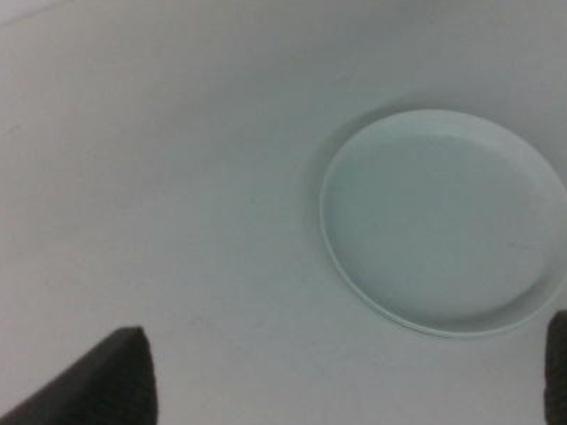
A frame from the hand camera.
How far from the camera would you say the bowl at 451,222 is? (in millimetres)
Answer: About 483 mm
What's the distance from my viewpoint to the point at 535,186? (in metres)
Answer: About 0.490 m
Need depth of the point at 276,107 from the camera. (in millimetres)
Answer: About 555 mm
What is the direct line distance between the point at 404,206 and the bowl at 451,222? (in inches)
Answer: About 1.5 in
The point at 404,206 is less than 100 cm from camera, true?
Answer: Yes
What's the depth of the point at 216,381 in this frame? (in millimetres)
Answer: About 438 mm
